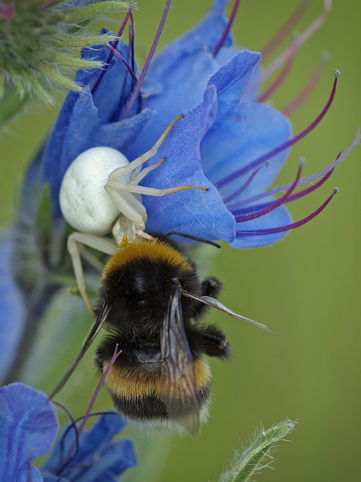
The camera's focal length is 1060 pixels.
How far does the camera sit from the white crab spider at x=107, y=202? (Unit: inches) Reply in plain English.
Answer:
Looks like 3.2 inches.
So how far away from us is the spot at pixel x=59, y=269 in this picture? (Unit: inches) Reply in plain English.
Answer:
I'd estimate 3.5 inches.
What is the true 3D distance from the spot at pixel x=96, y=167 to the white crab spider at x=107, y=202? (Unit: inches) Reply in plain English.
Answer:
Roughly 0.1 inches in a straight line.
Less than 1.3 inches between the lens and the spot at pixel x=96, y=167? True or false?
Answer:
False.
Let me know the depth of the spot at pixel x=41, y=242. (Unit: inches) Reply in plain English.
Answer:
I'd say 3.5 inches.
